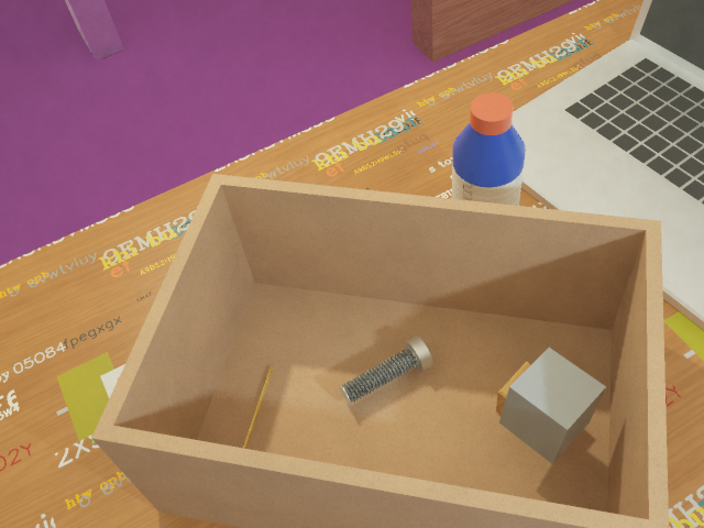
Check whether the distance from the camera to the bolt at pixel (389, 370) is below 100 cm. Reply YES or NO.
YES
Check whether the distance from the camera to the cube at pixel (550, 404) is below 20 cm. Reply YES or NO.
NO
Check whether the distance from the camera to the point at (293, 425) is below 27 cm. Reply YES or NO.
NO
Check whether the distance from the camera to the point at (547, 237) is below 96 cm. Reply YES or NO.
YES
